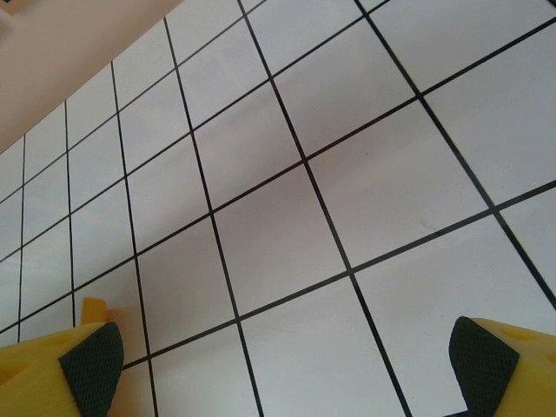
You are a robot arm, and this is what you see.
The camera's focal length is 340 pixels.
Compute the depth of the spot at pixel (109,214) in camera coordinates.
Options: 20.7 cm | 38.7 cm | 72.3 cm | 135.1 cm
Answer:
38.7 cm
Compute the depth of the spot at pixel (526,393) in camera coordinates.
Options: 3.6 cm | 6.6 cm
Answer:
6.6 cm
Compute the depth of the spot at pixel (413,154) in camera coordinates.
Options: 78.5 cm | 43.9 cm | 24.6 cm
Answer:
24.6 cm
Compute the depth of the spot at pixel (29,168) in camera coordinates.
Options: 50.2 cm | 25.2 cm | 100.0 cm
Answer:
50.2 cm
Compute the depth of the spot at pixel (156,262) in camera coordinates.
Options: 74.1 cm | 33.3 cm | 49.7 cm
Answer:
33.3 cm
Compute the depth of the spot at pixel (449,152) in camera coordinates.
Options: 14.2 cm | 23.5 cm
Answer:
23.5 cm
